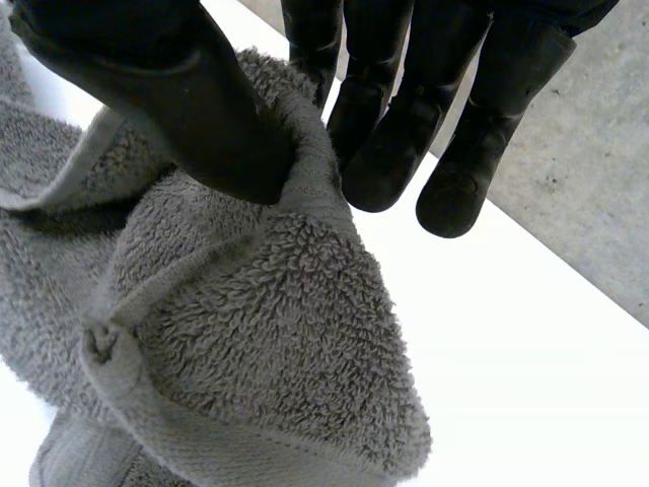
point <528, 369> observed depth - 41 cm
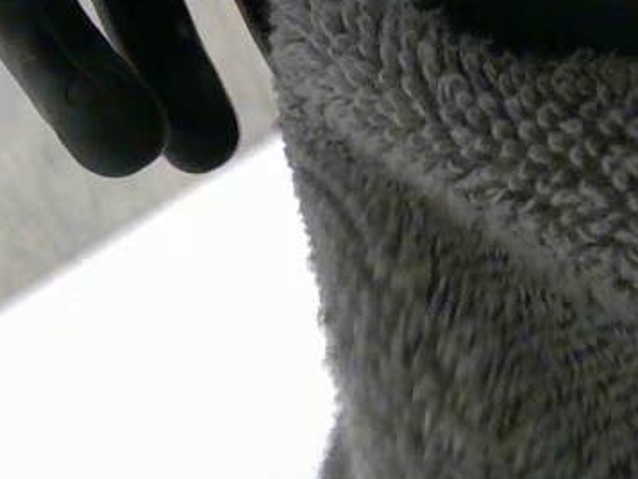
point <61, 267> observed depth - 64 cm
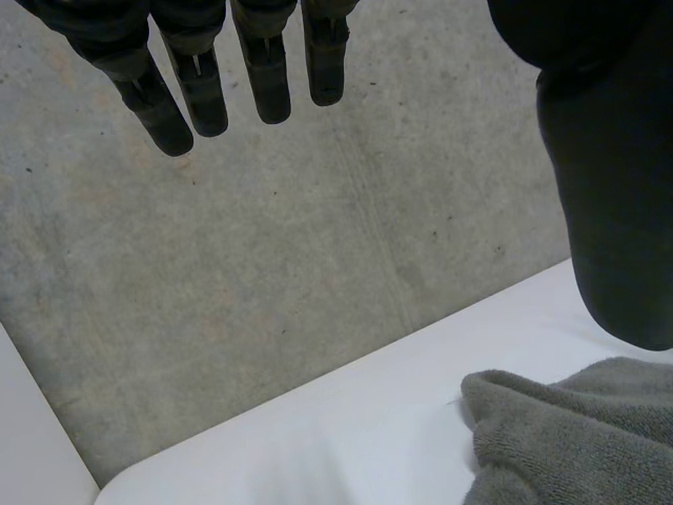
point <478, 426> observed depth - 40 cm
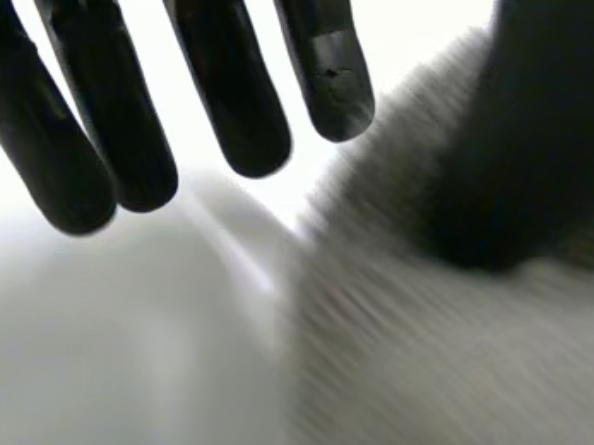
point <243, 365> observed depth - 22 cm
